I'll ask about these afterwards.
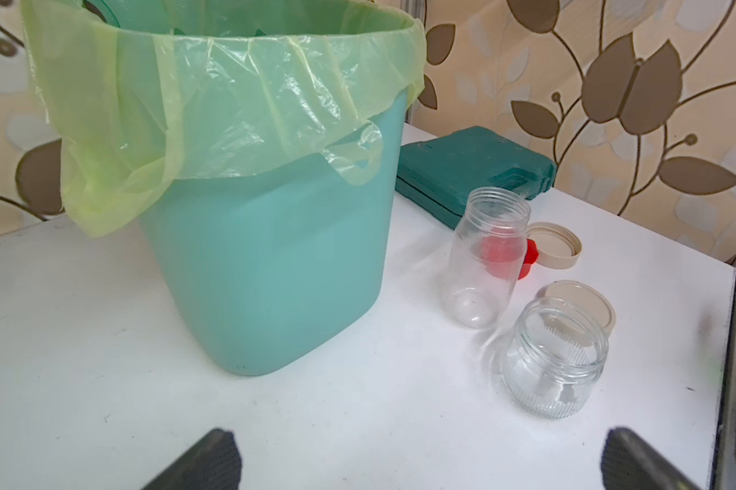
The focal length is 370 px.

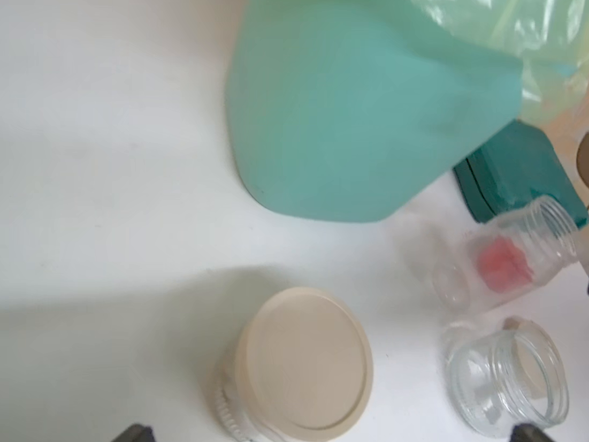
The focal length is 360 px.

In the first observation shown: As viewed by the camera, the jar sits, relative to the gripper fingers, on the right.
